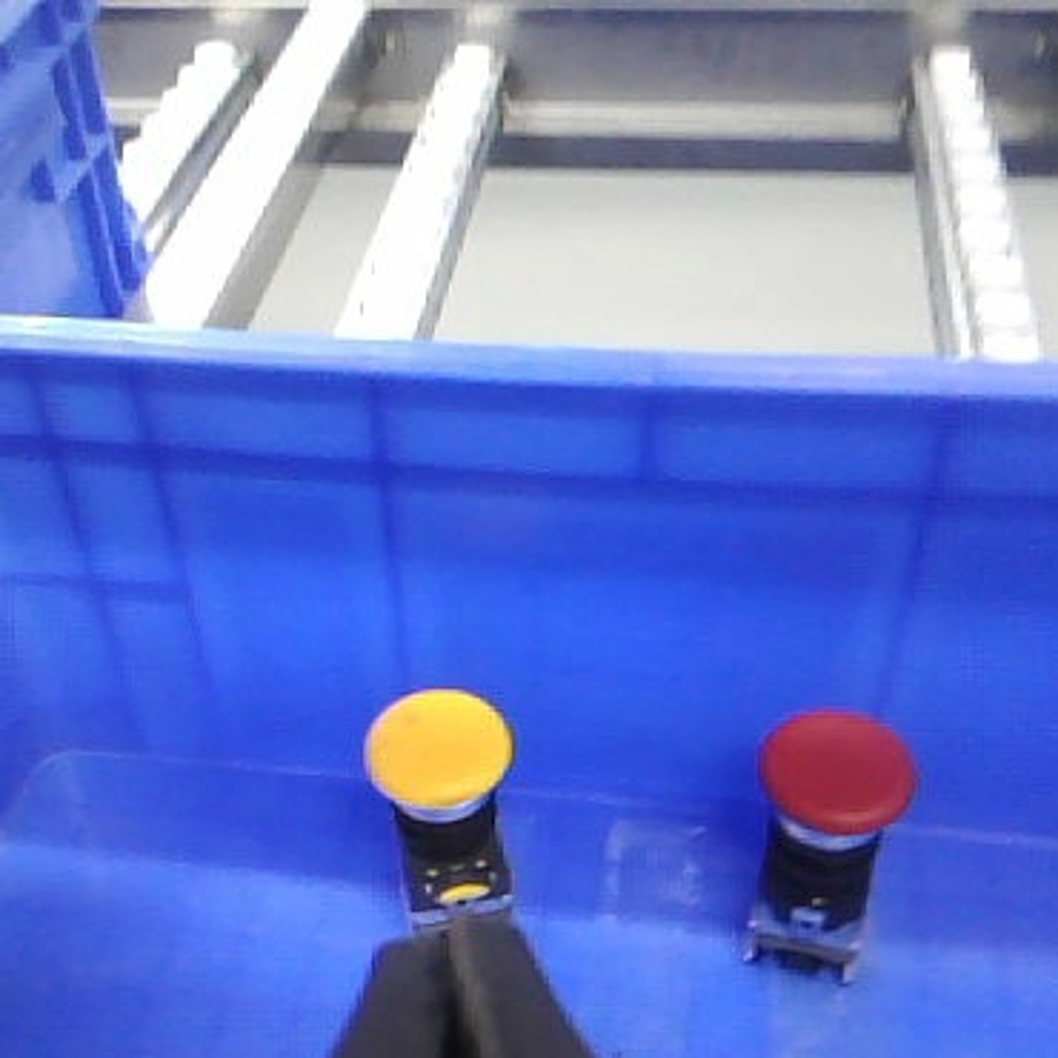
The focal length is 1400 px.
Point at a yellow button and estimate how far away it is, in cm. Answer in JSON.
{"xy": [438, 750], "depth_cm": 35.3}
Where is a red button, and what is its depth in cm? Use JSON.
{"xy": [839, 770], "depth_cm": 34.2}
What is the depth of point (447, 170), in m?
0.777
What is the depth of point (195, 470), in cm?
36.7
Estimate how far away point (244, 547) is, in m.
0.382
